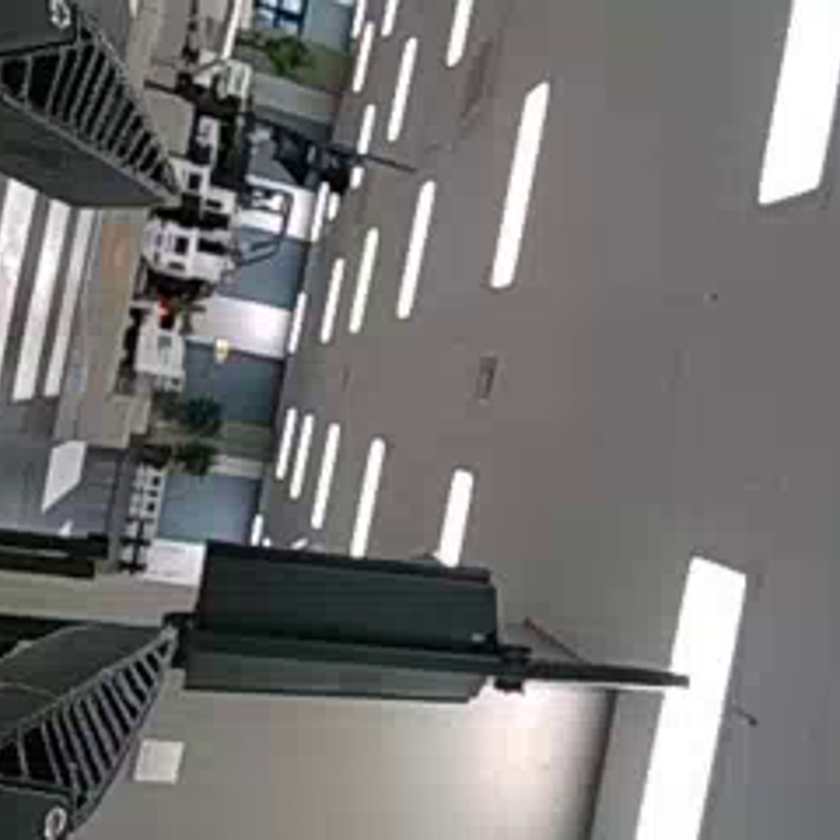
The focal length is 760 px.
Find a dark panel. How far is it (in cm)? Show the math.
Pixel: (341, 621)
Edge pixels: (424, 698), (431, 562)
Apparent size = √((431 − 424)² + (698 − 562)²) = 136 px
Actual size ≈ 32.2 cm
Distance from the camera = focal length × actual size ÷ apparent size = 760 × 32.2 ÷ 136 = 179.9 cm
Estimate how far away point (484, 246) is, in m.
4.92
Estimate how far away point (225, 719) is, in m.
2.28
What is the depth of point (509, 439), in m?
4.03
